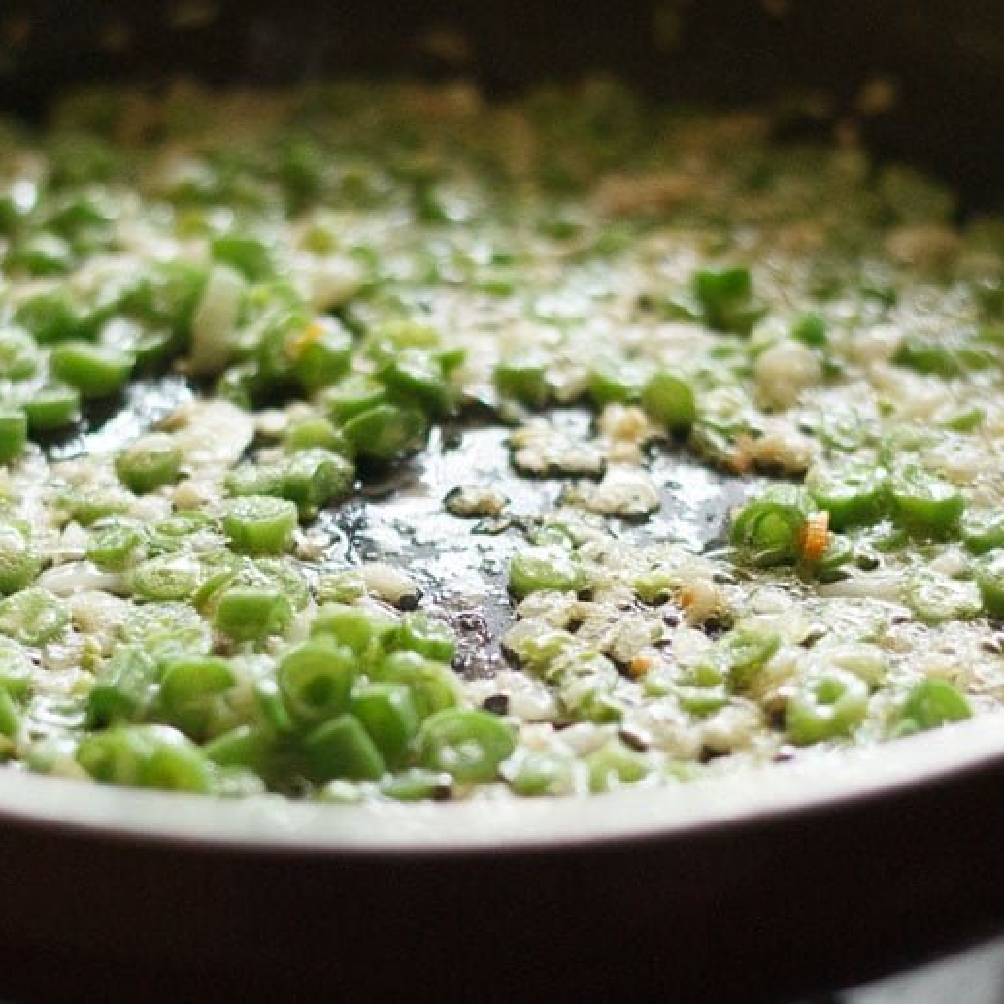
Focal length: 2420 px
- Estimate the distance from the camera to the green chili piece located at column 146, row 758.
A) 57.5 cm B) 27.2 cm C) 39.5 cm
- B
- Please report the distance between the lens and point column 488, row 676.
A) 66.5 cm B) 30.7 cm
- B
- Is point column 944, row 606 out past 20 cm from the camera?
A) Yes B) No
- A
- Estimate the distance from the camera to point column 983, row 601.
A) 50.7 cm B) 31.7 cm
- B
- Measure the straight-line distance from the green chili piece located at column 146, row 758 to point column 488, row 676.
A) 5.3 cm B) 10.5 cm C) 20.9 cm
- A
- how far apart point column 422, row 509 and point column 944, row 606
A) 7.3 cm B) 15.3 cm
- A
- What's the distance from my viewpoint to point column 422, row 509?
A) 72.3 cm B) 153.9 cm C) 34.0 cm D) 16.0 cm
- C
